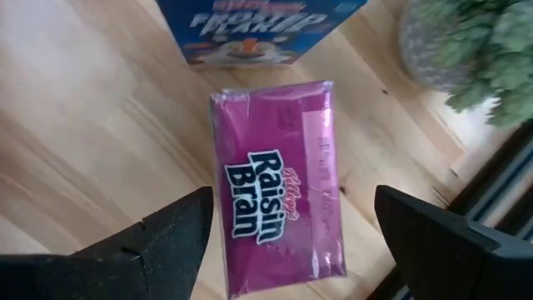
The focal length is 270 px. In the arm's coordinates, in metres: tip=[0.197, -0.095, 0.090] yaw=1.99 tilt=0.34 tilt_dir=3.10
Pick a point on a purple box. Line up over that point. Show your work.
Purple box: pixel (279, 187)
Spot straight below the gripper: (297, 196)
Error right in the image ≈ -0.010 m
Error up in the image ≈ 0.007 m
Image right, in the arm's axes = (cos(yaw), sin(yaw)) = (cos(1.99), sin(1.99)) = (-0.407, 0.913)
Image up, in the arm's axes = (-sin(yaw), cos(yaw)) = (-0.913, -0.407)
Move = error right · image right + error up · image up = -0.010 · (-0.407, 0.913) + 0.007 · (-0.913, -0.407) = (-0.002, -0.012) m
Target = tip + move = (0.197, -0.095) + (-0.002, -0.012) = (0.195, -0.107) m
Length of the move = √((-0.002)² + (-0.012)²) = 0.012 m
Lined up before the move (within 0.02 m)? 0.012 < 0.02, so yes
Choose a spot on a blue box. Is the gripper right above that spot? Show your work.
Blue box: pixel (251, 26)
Spot straight below the gripper: (297, 196)
Error right in the image ≈ -0.018 m
Error up in the image ≈ 0.068 m
Image right, in the arm's axes = (cos(yaw), sin(yaw)) = (cos(1.99), sin(1.99)) = (-0.407, 0.913)
Image up, in the arm's axes = (-sin(yaw), cos(yaw)) = (-0.913, -0.407)
Move = error right · image right + error up · image up = -0.018 · (-0.407, 0.913) + 0.068 · (-0.913, -0.407) = (-0.055, -0.044) m
Target = tip + move = (0.197, -0.095) + (-0.055, -0.044) = (0.142, -0.139) m
Length of the move = √((-0.055)² + (-0.044)²) = 0.070 m
Lined up (within 0.02 m)? 0.070 ≥ 0.02, so no
